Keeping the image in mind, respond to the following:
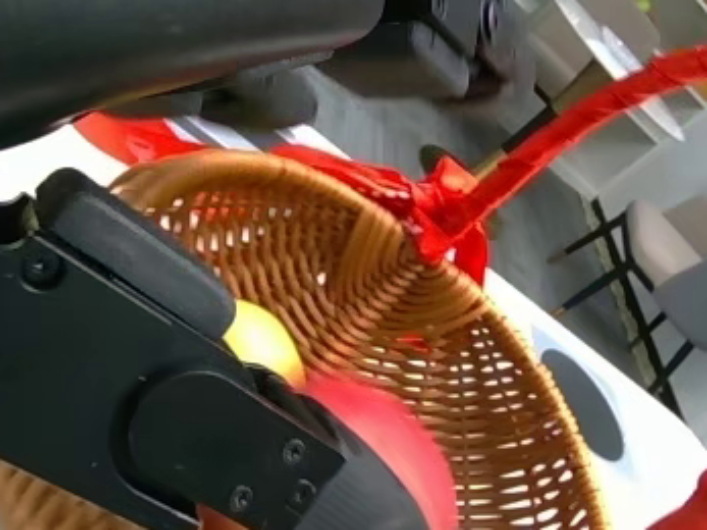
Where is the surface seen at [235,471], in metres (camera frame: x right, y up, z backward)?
(-0.015, -0.026, -0.102)

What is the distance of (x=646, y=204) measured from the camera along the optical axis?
2907mm

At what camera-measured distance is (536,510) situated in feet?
0.92

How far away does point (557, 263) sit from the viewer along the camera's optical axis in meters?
3.21

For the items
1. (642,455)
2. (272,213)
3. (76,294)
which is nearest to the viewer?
(76,294)

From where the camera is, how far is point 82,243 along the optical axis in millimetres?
94

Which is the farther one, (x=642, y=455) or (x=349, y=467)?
(x=642, y=455)

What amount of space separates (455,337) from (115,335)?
220mm

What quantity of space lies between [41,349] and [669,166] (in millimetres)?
3933

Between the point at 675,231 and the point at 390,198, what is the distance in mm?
2913

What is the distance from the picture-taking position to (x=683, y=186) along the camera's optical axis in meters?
3.57

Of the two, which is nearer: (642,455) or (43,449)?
(43,449)

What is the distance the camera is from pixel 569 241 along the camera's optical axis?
11.481 feet

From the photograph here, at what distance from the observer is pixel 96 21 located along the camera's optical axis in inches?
2.39

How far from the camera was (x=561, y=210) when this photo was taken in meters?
3.70

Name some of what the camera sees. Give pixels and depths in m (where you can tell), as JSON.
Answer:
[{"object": "red apple", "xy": [418, 465]}, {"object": "basket", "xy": [520, 427], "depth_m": 0.296}]

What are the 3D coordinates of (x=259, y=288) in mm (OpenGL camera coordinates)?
(-31, -8, -270)

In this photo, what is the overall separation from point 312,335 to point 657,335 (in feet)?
10.31
